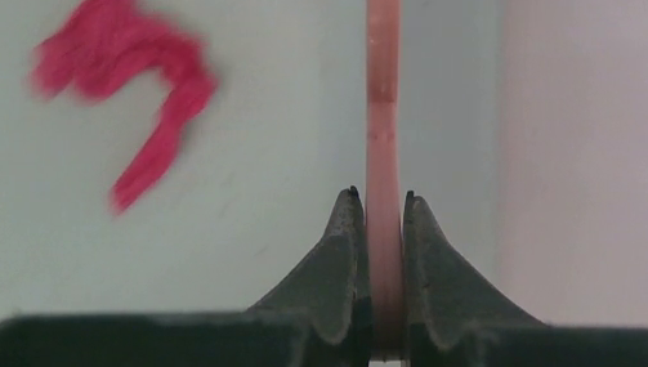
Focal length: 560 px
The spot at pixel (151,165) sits 29 cm from the camera.
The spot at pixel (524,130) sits 44 cm from the camera.
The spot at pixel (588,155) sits 41 cm from the camera.
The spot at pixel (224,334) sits 4 cm from the camera.
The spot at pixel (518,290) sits 50 cm from the camera.
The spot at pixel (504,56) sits 43 cm from the camera.
